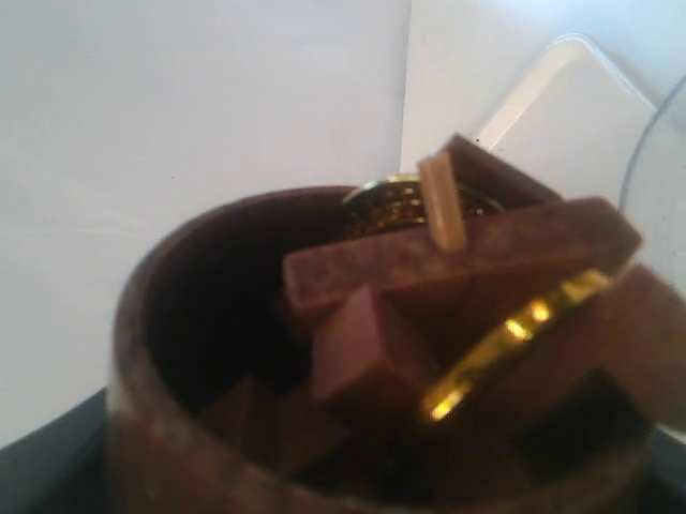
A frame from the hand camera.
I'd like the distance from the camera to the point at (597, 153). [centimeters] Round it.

32 centimeters

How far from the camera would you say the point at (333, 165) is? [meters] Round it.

0.51 meters

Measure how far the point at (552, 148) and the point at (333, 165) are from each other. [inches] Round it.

9 inches

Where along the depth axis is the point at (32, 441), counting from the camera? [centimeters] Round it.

7 centimeters

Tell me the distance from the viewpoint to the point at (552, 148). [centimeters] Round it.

36 centimeters

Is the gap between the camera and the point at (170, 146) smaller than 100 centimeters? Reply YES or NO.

YES

